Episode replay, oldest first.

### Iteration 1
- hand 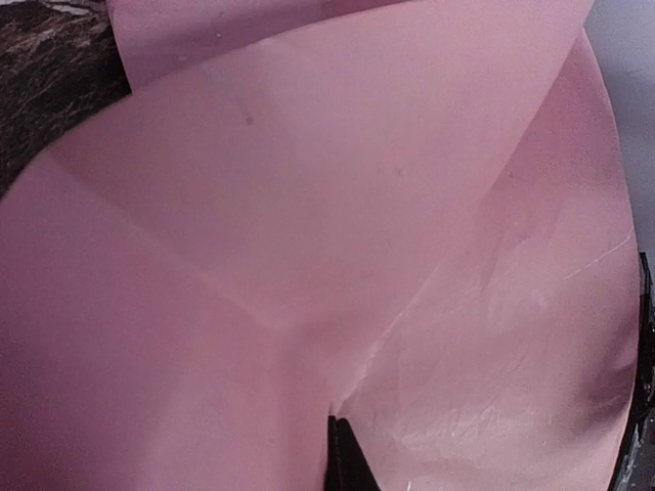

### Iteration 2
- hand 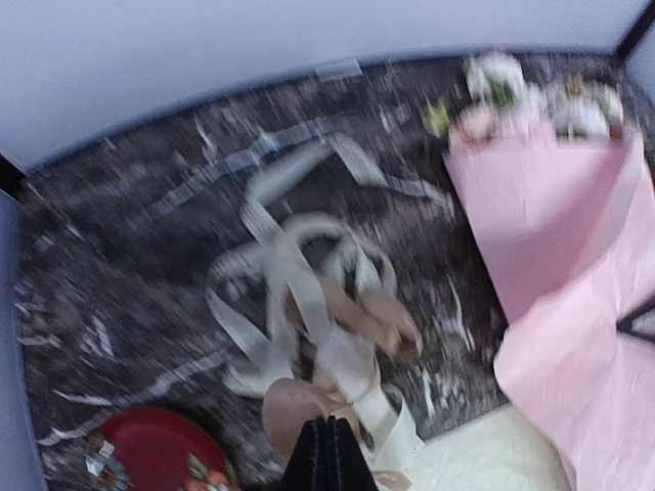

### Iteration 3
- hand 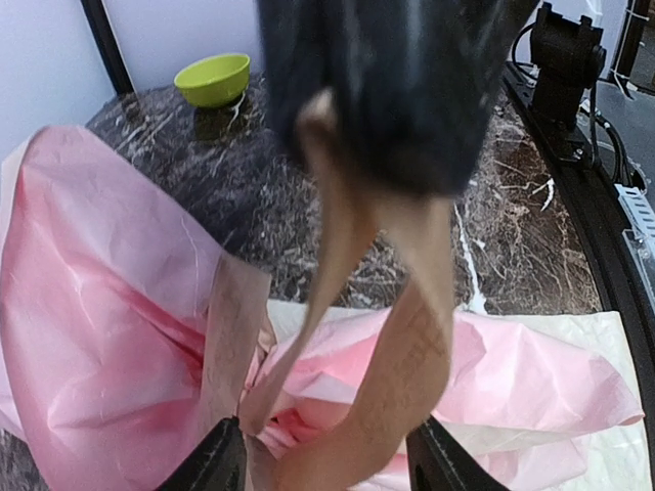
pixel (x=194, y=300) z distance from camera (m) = 0.159
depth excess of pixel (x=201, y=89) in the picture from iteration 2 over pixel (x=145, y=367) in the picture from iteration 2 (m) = 0.127
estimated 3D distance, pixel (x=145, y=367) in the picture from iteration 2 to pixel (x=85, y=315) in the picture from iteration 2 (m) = 0.089
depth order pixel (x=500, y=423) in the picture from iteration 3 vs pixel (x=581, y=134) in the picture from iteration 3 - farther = pixel (x=581, y=134) in the picture from iteration 3
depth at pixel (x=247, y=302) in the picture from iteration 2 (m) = 0.299
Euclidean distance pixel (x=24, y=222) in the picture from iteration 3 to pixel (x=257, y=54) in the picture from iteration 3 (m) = 0.557
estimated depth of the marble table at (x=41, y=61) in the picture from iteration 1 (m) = 0.077
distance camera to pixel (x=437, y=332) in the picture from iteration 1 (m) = 0.122
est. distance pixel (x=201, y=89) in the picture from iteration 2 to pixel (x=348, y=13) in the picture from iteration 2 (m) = 0.210
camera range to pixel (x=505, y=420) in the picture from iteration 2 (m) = 0.269
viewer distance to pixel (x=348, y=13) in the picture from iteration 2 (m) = 0.353
